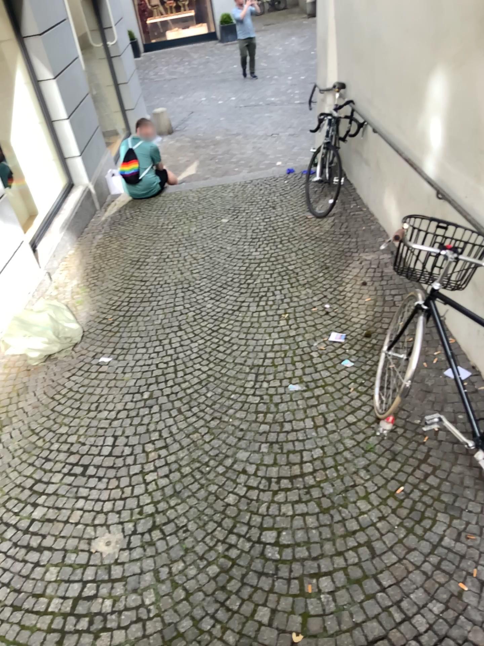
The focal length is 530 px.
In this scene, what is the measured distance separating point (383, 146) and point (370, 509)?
2.92 m

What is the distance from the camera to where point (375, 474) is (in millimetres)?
2520

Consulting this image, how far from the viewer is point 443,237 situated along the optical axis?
3.07 m

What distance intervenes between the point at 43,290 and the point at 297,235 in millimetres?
2301

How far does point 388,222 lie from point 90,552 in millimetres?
3283

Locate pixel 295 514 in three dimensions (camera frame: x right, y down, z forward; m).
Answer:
(0.25, 0.90, 2.42)

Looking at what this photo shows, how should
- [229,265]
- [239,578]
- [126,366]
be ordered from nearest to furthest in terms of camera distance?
[239,578] < [126,366] < [229,265]

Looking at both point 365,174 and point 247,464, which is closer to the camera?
point 247,464

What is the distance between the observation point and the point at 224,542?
2.36m

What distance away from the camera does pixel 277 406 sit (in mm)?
3041

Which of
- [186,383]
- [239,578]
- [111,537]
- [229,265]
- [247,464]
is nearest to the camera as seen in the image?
[239,578]

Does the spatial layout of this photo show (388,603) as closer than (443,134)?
Yes

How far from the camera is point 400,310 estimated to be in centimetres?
361

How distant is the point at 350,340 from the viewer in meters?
3.47

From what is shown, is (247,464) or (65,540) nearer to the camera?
(65,540)

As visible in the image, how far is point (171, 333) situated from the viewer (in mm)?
3850

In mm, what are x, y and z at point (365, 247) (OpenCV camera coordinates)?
(1054, -581, 4504)

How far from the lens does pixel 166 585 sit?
223cm

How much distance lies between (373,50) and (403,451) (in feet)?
10.3

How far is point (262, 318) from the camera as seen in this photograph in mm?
3865

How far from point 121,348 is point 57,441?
0.90 metres

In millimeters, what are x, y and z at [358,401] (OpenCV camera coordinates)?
(655, 476, 2980)

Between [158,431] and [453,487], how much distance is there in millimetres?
1549
